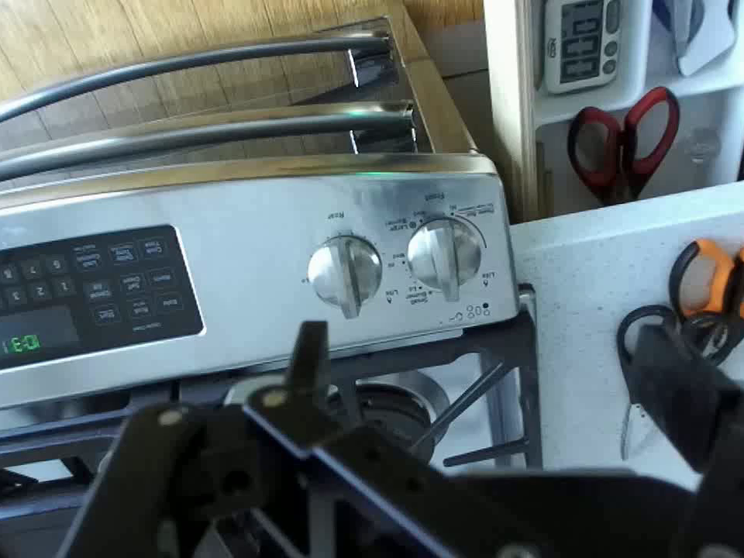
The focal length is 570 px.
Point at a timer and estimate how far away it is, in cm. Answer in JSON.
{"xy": [580, 43], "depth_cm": 46.6}
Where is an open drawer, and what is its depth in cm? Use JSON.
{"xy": [512, 100], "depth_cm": 44.2}
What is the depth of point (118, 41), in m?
0.79
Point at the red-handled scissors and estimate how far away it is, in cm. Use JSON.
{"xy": [623, 150], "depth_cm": 49.4}
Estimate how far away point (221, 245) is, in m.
0.40
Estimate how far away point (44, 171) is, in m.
0.48
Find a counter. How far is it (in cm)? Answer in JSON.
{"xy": [570, 294], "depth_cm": 44.1}
